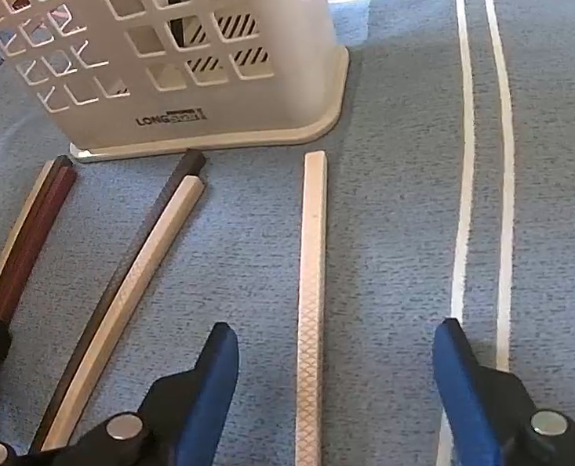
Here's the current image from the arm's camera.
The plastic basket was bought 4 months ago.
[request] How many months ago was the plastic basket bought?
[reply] The plastic basket was bought 4 months ago.
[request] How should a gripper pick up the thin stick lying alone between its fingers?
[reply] Close the fingers gently across its narrow sides so that it doesn't roll, slip or snap.
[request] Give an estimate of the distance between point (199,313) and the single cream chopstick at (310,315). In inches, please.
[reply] 1.5
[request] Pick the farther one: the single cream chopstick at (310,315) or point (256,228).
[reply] point (256,228)
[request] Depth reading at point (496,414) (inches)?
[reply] 3.1
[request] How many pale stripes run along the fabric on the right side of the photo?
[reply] There are two pale stripes on the right side.
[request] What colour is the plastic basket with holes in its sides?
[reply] The plastic basket is beige.
